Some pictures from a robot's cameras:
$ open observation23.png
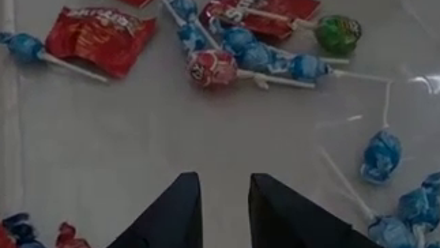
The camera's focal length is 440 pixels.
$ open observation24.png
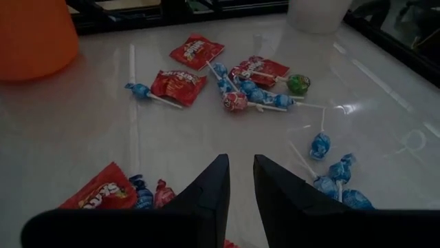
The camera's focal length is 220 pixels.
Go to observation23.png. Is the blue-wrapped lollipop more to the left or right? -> right
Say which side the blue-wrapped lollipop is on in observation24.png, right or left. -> right
